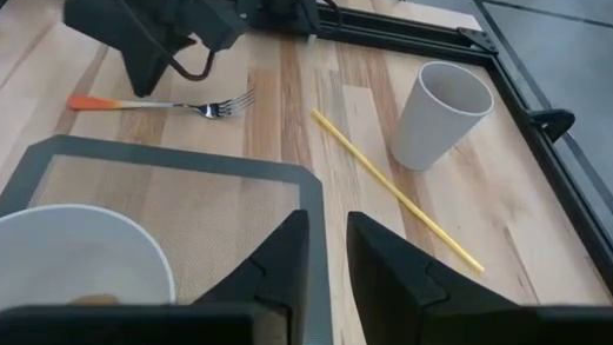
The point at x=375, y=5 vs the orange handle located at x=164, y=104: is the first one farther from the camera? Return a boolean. true
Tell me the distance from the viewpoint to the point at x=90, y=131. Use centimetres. 39.0
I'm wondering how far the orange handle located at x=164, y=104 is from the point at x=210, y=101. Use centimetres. 5.4
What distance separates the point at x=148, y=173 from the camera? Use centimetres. 37.6
